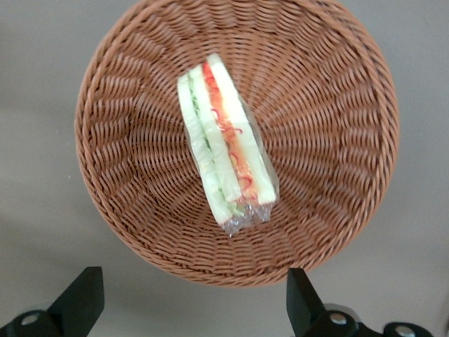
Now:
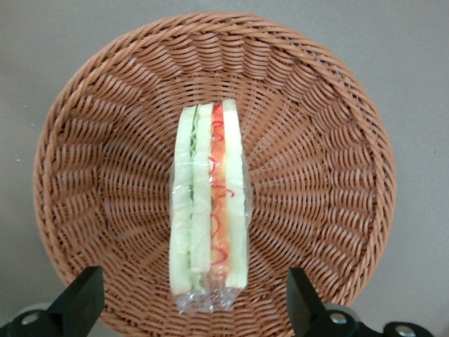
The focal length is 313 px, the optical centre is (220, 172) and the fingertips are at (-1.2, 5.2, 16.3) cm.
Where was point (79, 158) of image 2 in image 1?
[112, 155]
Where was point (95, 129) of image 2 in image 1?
[116, 126]
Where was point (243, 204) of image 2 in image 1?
[253, 136]
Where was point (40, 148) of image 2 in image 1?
[80, 157]
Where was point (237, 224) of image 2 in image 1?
[252, 152]
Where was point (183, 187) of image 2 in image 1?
[199, 141]
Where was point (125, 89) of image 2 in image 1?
[125, 83]
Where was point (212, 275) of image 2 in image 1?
[245, 199]
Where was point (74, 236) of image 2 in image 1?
[134, 219]
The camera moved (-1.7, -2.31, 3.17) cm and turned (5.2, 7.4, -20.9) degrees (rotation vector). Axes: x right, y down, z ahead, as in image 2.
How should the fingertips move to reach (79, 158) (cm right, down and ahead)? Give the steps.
In image 1: (112, 155)
Lens distortion: small
Corrected for the turn = (112, 155) rotated by (-5.2, -7.4, 20.9) degrees = (75, 136)
Disparity in y = 136 − 158 = -22 px
Pixels from centre = 136 − 172 = -36 px
Depth = (focal length × move down − pixels from centre × move ahead) / disparity = (313 × (-2.31) − (-36) × 3.17) / (-22) = (-723.03 − (-114.12)) / (-22) = -608.91 / (-22) = 27.7 cm
Right of the camera = (x − centre x) × depth / focal length = (79 − 220) × 27.7 / 313 = -12.5 cm
Down from the camera = (y − centre y) × depth / focal length = (158 − 172) × 27.7 / 313 = -1.2 cm
Offset = (right, down, depth) − fingertips = (-12.5, -1.2, 27.7) − (-1.2, 5.2, 16.3) = (-11.3, -6.4, 11.4) cm
If I closed now, would that point be between the fingertips? no
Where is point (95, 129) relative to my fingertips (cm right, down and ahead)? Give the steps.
In image 1: (116, 126)
Lens distortion: small
Corrected for the turn = (116, 126) rotated by (-5.2, -7.4, 20.9) degrees = (91, 110)
Disparity in y = 110 − 129 = -19 px
Pixels from centre = 110 − 172 = -62 px
Depth = (focal length × move down − pixels from centre × move ahead) / disparity = (313 × (-2.31) − (-62) × 3.17) / (-19) = (-723.03 − (-196.54)) / (-19) = -526.49 / (-19) = 27.7 cm
Right of the camera = (x − centre x) × depth / focal length = (95 − 220) × 27.7 / 313 = -11.1 cm
Down from the camera = (y − centre y) × depth / focal length = (129 − 172) × 27.7 / 313 = -3.8 cm
Offset = (right, down, depth) − fingertips = (-11.1, -3.8, 27.7) − (-1.2, 5.2, 16.3) = (-9.9, -9.0, 11.4) cm
If I closed now, would that point be between the fingertips? no
